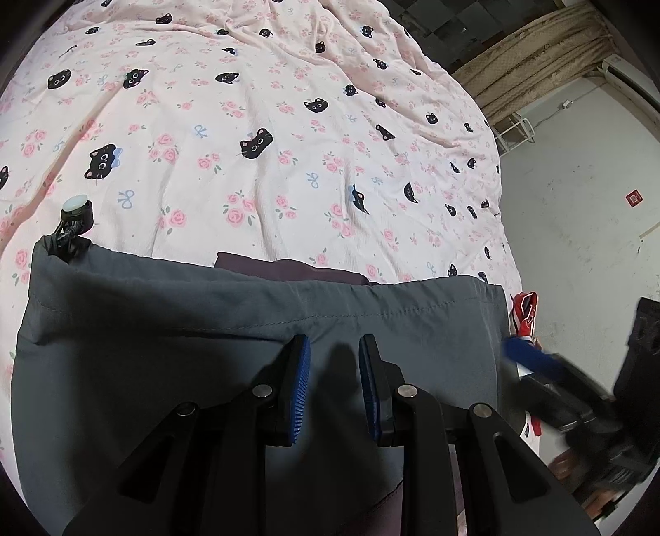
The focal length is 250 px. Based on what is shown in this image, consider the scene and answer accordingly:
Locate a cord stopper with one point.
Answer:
[76, 211]

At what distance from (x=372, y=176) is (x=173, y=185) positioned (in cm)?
21.3

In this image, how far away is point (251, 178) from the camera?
18.2 cm

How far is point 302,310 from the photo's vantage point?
0.403ft

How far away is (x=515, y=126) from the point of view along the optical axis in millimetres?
1227

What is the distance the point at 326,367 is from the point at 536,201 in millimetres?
1788

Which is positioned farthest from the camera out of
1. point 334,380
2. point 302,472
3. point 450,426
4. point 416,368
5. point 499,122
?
point 499,122

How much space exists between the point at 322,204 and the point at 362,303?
10.7 cm

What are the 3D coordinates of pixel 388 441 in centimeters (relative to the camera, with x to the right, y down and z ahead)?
(1.7, 4.9, 6.3)

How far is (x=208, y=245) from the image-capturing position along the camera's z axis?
0.148m

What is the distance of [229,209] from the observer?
16.4cm

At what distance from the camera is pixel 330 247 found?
20.1 centimetres

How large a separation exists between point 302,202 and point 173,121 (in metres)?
0.140

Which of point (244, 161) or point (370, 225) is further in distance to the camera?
point (370, 225)

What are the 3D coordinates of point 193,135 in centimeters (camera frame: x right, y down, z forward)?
(-11.3, -11.8, 16.3)

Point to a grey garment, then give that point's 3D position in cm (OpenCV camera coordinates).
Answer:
(173,354), at (-6.7, 3.2, 9.0)

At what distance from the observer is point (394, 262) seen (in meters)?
0.242

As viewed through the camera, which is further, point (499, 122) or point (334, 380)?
point (499, 122)

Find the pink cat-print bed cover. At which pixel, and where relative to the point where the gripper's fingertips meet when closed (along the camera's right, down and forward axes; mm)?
[256,136], offset (-66, -162, 64)

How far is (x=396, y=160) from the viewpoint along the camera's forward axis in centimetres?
32.8
